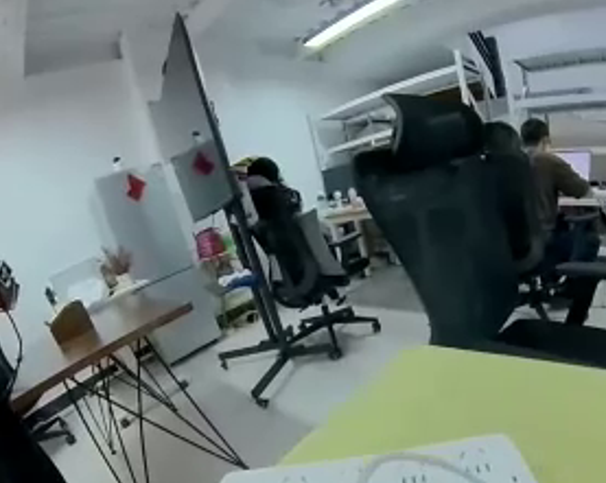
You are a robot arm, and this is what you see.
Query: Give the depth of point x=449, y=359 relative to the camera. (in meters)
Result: 0.332 m
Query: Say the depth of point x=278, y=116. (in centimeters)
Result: 392.9 cm
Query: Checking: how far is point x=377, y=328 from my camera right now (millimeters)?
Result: 2087 mm
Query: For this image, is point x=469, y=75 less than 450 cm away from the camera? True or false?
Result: True
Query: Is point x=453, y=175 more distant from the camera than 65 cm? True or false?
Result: True
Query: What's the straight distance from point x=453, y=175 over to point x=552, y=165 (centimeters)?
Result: 115.9 cm
